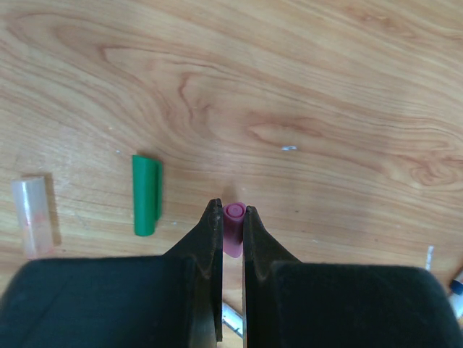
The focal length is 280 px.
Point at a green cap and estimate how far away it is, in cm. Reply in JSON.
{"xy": [147, 168], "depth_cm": 14.0}
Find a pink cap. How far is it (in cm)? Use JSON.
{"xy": [235, 210], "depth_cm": 13.4}
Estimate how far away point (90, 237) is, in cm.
14.8
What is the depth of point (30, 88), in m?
0.129
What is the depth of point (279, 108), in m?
0.165
